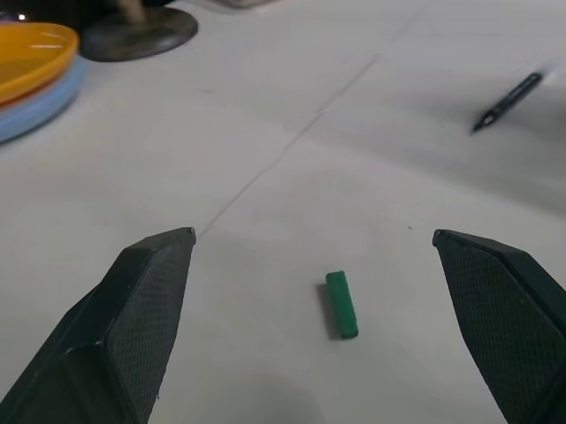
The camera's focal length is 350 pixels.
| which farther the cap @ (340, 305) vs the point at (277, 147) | the point at (277, 147) |
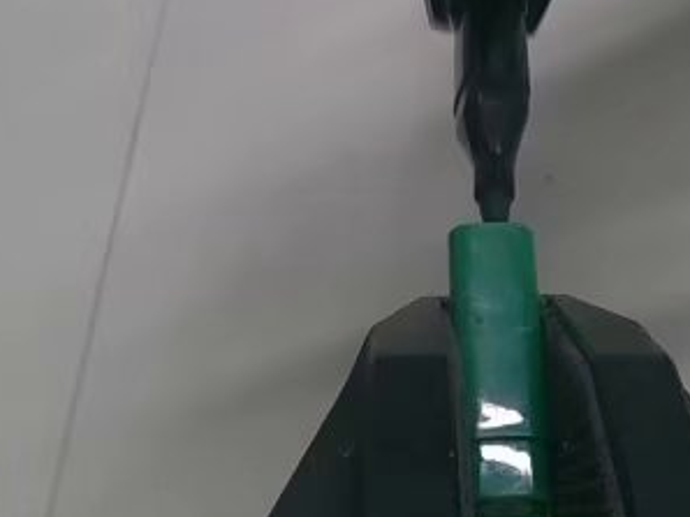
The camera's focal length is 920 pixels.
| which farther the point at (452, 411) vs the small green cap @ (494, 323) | the small green cap @ (494, 323) |
